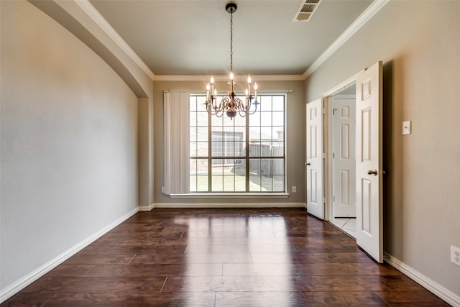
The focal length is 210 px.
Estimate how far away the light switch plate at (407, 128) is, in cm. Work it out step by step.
Opposite edges: (406, 120), (406, 135)
Physical span ≈ 12.6 cm
Span in the image = 135 - 120 = 15 px
Depth = focal length * physical span / span in the image = 210 * 12.6 / 15 = 176.4 cm
